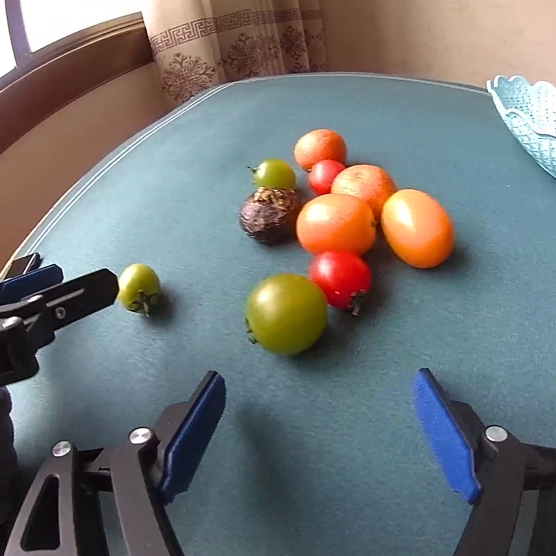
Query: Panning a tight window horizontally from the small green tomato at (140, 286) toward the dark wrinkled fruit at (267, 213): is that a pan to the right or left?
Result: right
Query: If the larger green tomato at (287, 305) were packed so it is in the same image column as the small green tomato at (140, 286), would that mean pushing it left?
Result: yes
